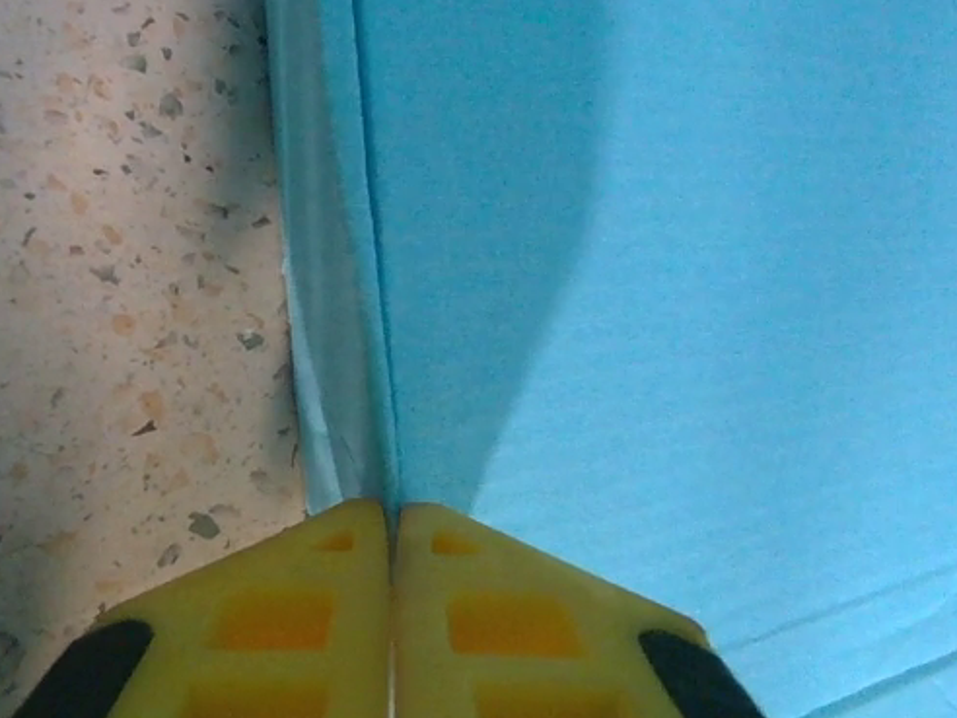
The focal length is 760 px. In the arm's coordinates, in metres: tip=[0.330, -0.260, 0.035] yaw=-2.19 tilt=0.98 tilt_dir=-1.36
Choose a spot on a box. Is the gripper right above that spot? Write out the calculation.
Box: at (325, 195)
Going straight down, the gripper lands at: (275, 527)
Offset right in the picture ~ -0.004 m
Offset up in the picture ~ 0.047 m
Picture right, in the arm's axes = (cos(yaw), sin(yaw)) = (cos(-2.19), sin(-2.19)) = (-0.580, -0.814)
Picture up, in the arm's axes = (-sin(yaw), cos(yaw)) = (0.814, -0.580)
Move = offset right * picture right + offset up * picture up = -0.004 * (-0.580, -0.814) + 0.047 * (0.814, -0.580) = (0.041, -0.024) m
New position = tip + move = (0.330, -0.260) + (0.041, -0.024) = (0.371, -0.284) m
Distance to move = sqrt(0.041**2 + (-0.024)**2) = 0.048 m
Lined up (within 0.02 m)? 0.048 >= 0.02, so no
